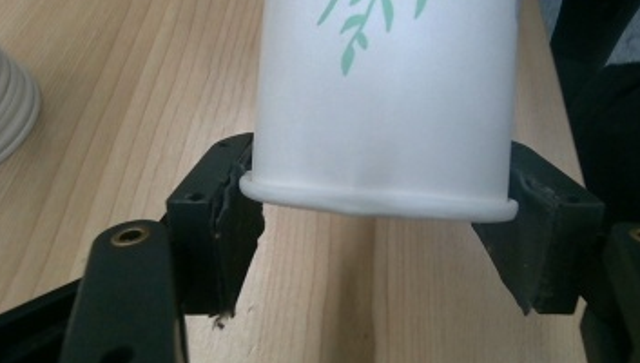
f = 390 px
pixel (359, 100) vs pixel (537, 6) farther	Pixel (537, 6).
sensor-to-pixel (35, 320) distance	2.7 inches.
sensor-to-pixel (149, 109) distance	7.6 inches.
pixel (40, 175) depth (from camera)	7.1 inches.
